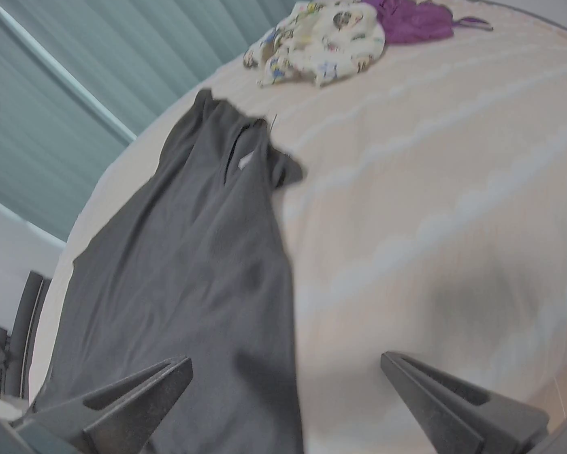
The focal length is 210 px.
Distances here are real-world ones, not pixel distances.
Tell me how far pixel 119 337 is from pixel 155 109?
5.435ft

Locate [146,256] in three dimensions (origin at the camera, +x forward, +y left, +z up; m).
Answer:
(0.217, 0.161, -0.031)

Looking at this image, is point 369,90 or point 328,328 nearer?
point 328,328

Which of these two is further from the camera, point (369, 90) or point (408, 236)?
point (369, 90)

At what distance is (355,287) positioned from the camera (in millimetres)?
107

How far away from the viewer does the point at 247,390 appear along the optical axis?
0.09m

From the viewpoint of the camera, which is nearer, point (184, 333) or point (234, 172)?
point (184, 333)

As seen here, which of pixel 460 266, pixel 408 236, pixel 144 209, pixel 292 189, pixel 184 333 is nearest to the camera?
pixel 460 266

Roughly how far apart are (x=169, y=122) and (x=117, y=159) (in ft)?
2.41

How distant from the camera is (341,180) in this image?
153 mm

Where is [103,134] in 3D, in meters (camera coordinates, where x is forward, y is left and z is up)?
(1.232, 1.345, 0.745)

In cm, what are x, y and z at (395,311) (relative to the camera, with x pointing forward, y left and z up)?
(9.1, -5.6, -4.0)

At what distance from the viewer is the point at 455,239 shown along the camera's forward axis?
94mm

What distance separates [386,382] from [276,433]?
60mm

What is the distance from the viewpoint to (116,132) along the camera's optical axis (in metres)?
1.27

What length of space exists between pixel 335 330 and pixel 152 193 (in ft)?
1.05

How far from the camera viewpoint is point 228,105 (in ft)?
1.05

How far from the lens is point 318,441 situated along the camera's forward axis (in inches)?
2.77

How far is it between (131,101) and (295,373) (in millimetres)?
1811

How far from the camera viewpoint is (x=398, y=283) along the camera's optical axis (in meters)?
0.10

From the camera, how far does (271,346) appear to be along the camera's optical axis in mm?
101

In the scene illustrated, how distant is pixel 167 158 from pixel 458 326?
41.9 centimetres

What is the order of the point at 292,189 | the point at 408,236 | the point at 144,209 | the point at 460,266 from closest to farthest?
the point at 460,266
the point at 408,236
the point at 292,189
the point at 144,209
